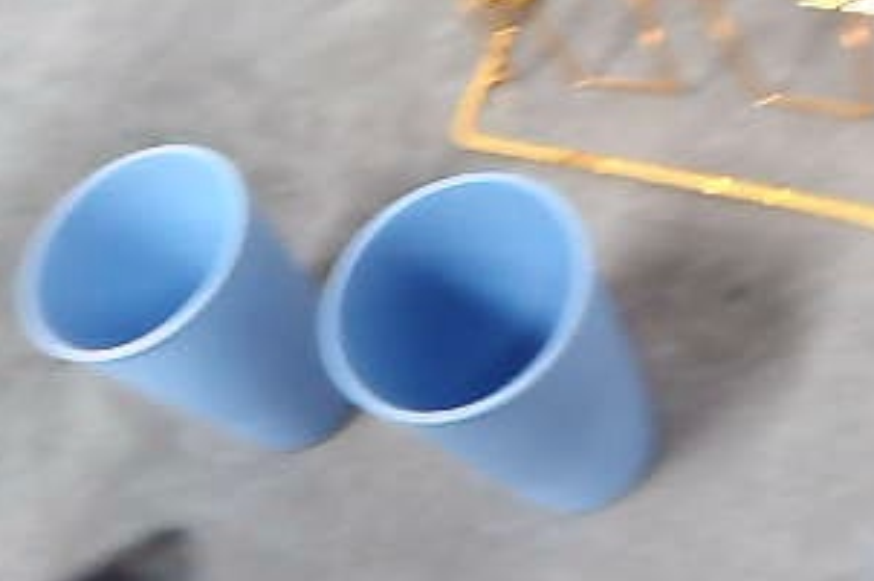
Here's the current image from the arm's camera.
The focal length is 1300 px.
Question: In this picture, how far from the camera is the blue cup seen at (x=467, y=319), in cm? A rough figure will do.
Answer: 44 centimeters.

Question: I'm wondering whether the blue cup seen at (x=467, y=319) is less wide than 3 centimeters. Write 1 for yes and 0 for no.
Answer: 0

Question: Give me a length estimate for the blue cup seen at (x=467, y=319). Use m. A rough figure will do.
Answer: It comes to about 0.11 meters.

